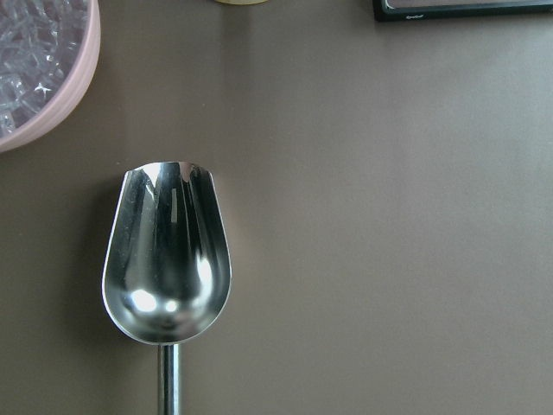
Is it more than 520 millimetres from the camera to the spot at 516,303? no
Say how far the steel scoop @ 166,258 is from the spot at 280,270. [millimeters] 100
How far does the steel scoop @ 166,258 lie from the point of view of this shot, in millimeters? 327
How far away does the spot at 335,68 sit from the point where this was shot, in millimeters? 368
What distance is the spot at 440,226 from the camera at, in millimeters? 375
